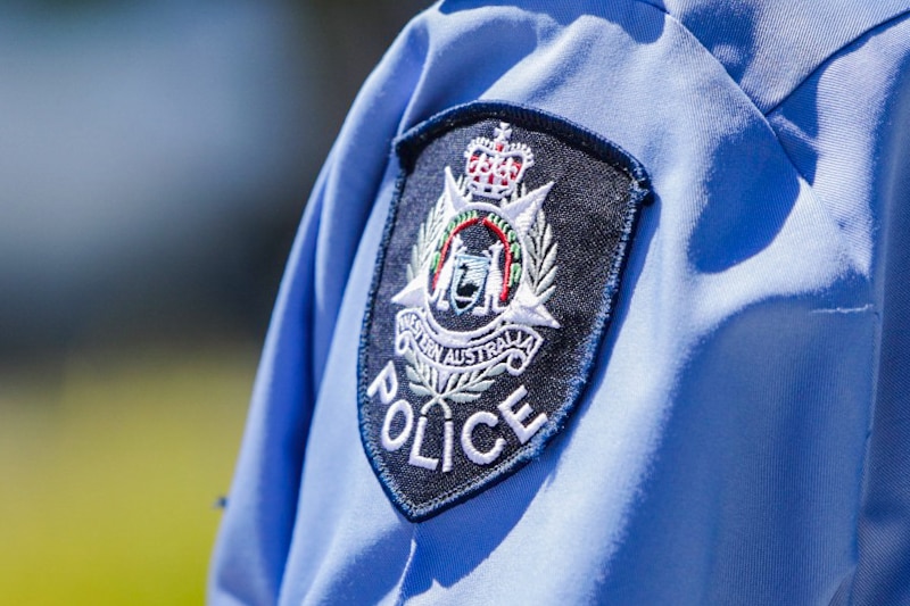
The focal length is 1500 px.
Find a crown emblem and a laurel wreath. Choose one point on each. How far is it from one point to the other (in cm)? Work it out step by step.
Crown emblem: pixel (496, 164), depth ~ 36.6 cm
Laurel wreath: pixel (537, 282), depth ~ 35.5 cm
Offset across the image ~ 3.0 cm
Depth offset = 36.6 - 35.5 = 1.1 cm
Distance = sqrt(offset across the image**2 + depth offset**2) = sqrt(3.0**2 + 1.1**2) = 3.2 cm
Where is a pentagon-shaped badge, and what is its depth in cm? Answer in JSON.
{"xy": [488, 297], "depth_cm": 36.1}
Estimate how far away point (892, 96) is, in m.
0.332
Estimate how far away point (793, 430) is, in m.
0.333
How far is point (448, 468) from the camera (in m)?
0.362
